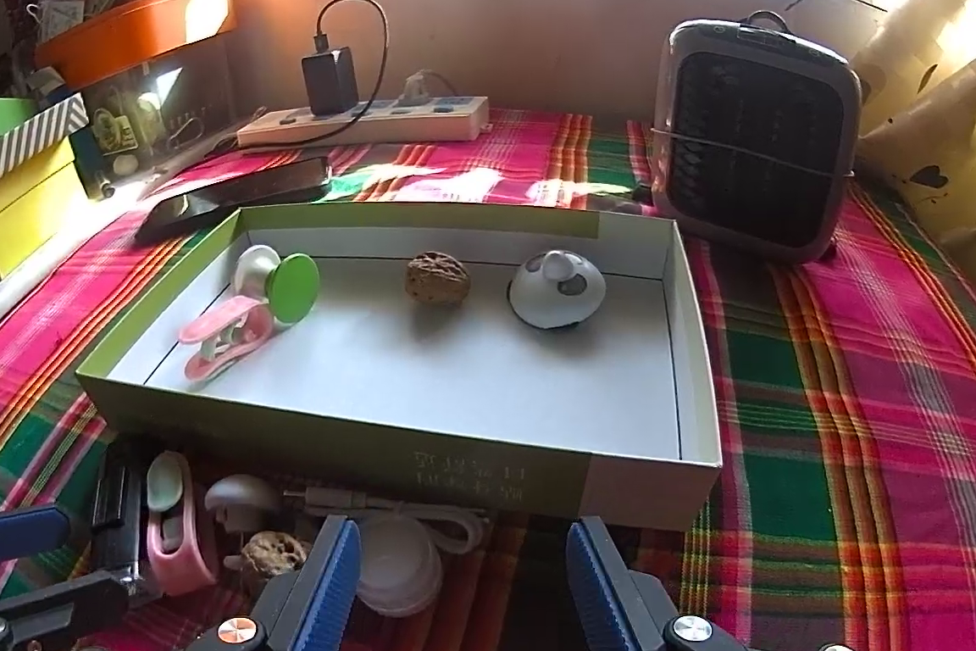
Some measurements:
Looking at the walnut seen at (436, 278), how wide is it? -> roughly 28 millimeters
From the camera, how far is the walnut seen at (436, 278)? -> 224 millimeters or so.
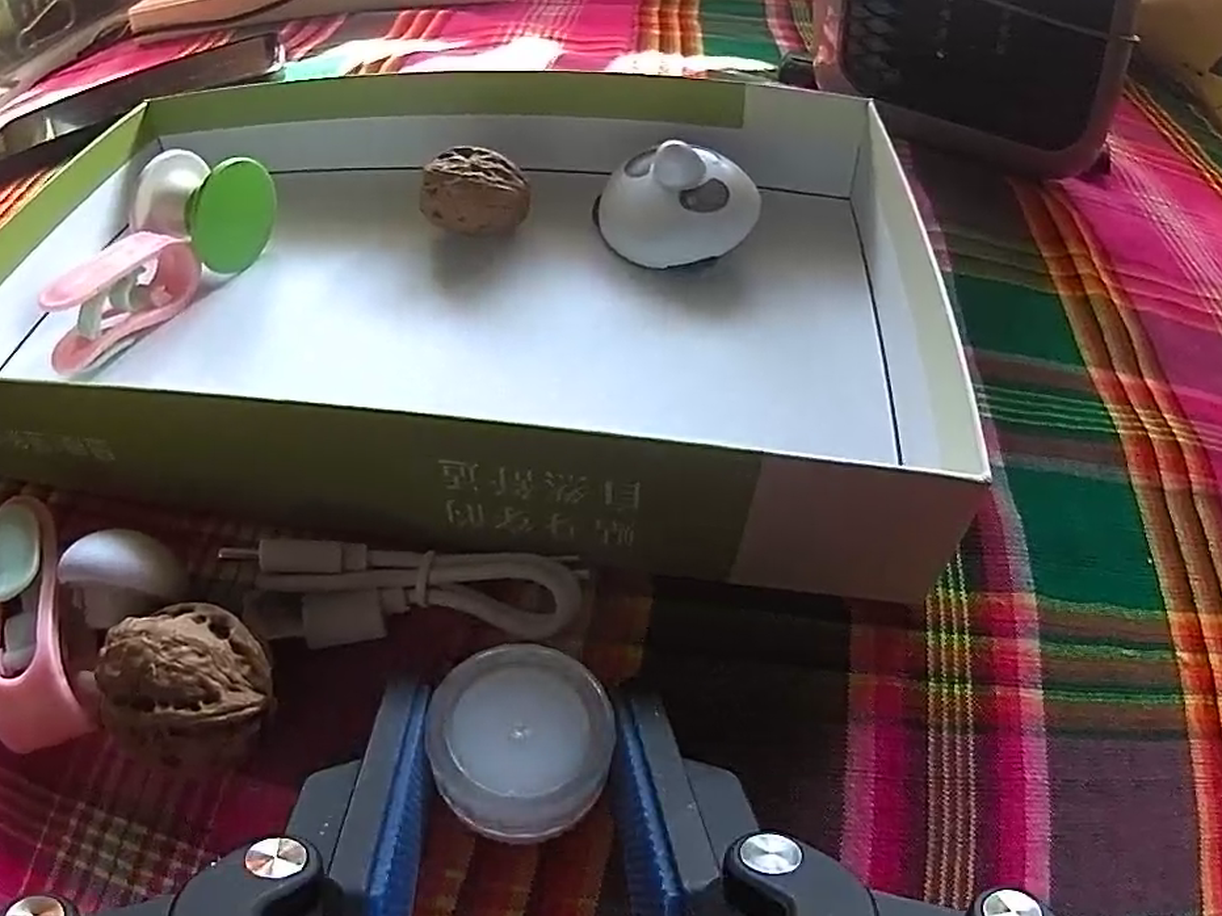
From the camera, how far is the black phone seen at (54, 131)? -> 302 millimeters or so.
